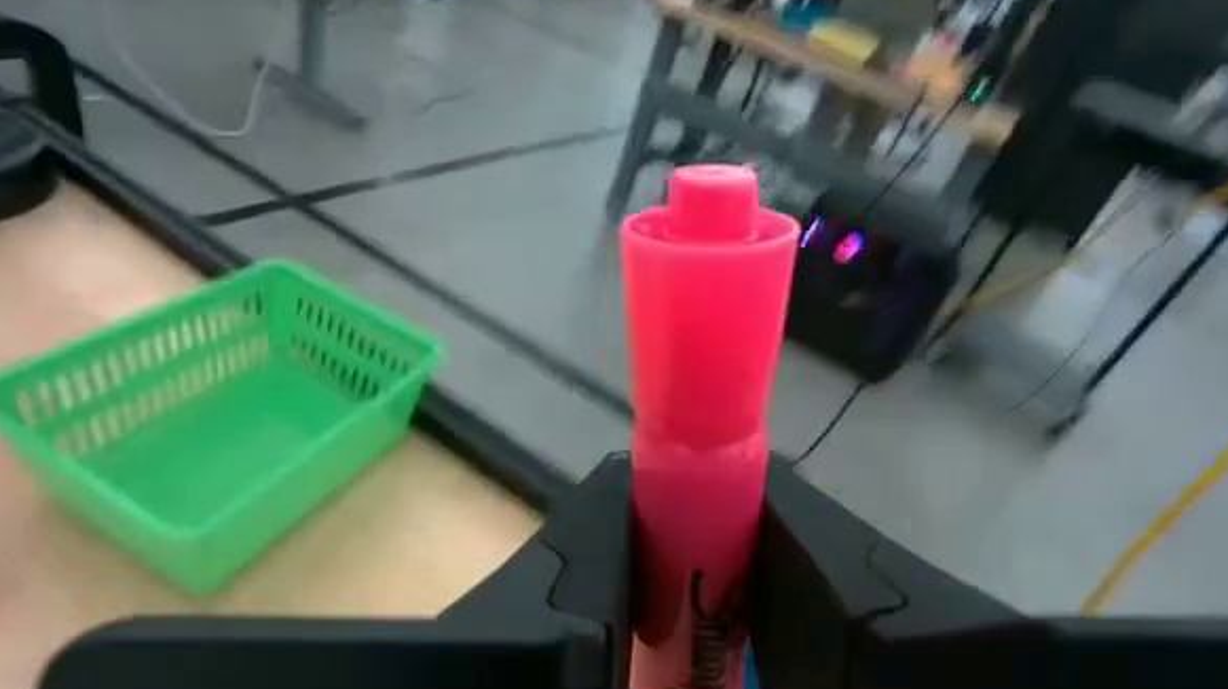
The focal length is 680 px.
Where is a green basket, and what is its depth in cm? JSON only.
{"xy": [191, 421], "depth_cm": 32.8}
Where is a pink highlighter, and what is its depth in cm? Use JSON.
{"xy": [706, 244], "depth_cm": 6.9}
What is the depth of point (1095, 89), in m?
2.167
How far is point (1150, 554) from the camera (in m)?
1.917
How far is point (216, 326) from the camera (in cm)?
33.2
